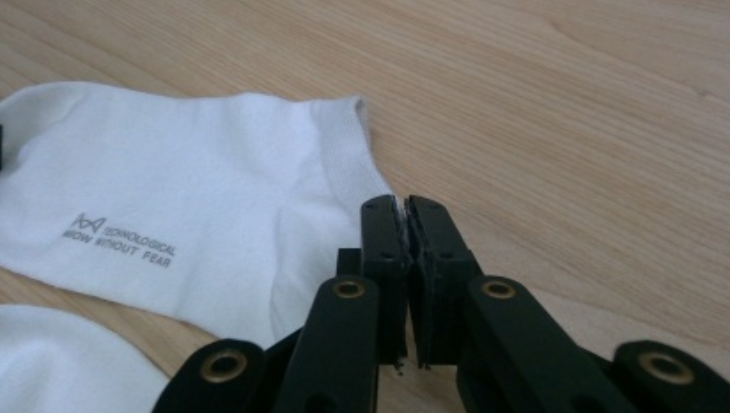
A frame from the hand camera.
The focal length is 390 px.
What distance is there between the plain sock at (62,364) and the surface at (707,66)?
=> 8.9in.
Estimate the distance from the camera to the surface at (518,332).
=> 2.3in.
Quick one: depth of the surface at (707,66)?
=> 5.2in.
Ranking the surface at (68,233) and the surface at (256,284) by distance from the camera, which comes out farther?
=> The surface at (68,233).
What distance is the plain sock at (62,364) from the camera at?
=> 4.3in.
